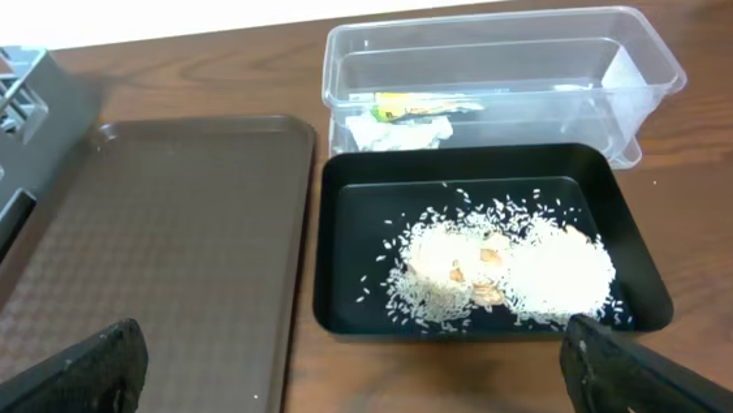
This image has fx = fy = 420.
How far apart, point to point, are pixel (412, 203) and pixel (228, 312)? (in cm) 20.5
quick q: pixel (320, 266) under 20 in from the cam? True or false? true
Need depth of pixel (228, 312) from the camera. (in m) 0.375
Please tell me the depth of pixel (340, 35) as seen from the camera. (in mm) 445
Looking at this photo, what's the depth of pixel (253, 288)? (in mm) 387
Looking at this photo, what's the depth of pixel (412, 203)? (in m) 0.434
